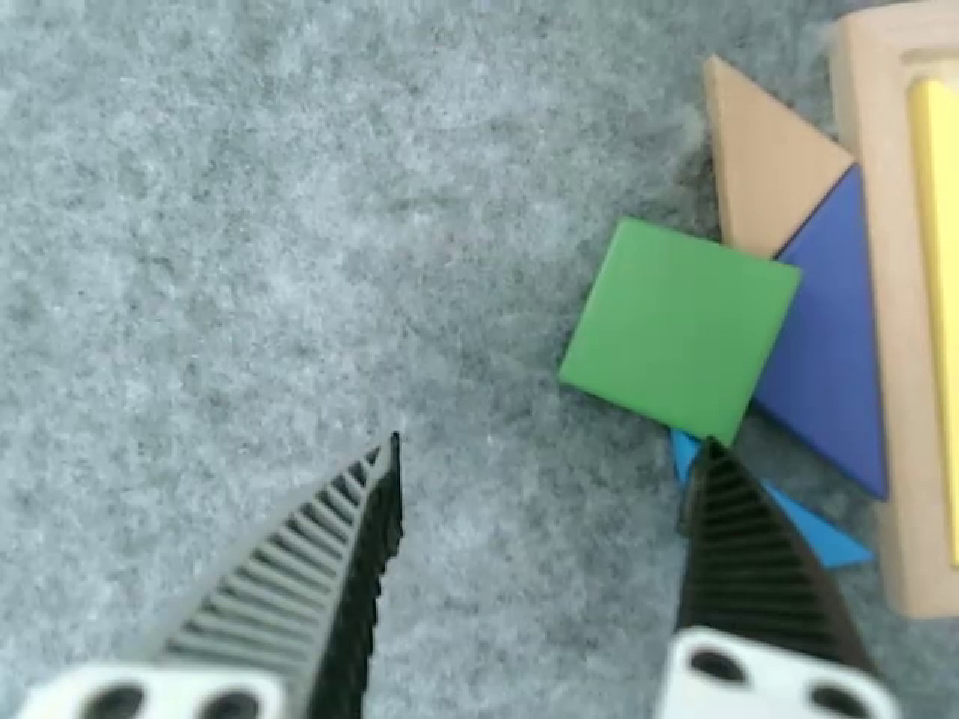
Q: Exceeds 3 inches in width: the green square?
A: no
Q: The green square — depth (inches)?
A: 5
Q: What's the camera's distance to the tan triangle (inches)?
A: 5
